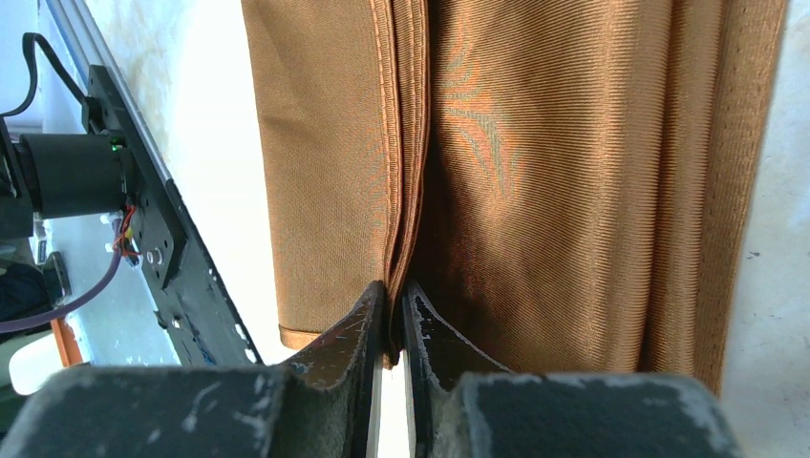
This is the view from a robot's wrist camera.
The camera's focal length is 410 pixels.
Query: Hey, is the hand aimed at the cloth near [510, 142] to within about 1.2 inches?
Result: Nope
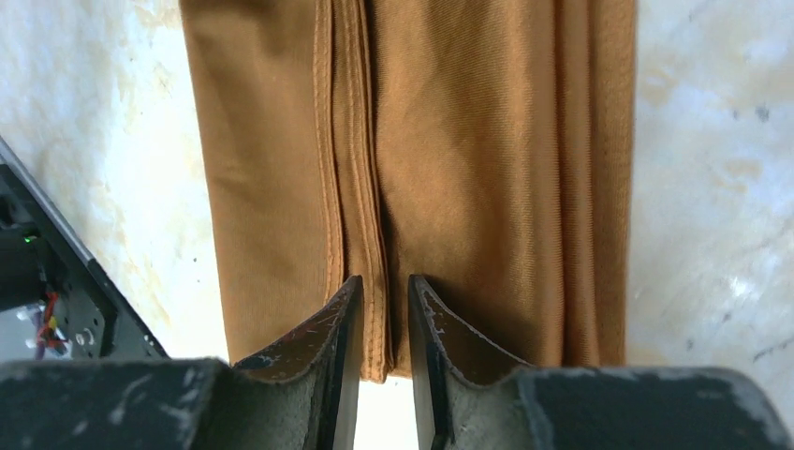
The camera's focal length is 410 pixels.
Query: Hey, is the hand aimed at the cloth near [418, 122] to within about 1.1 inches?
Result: Nope
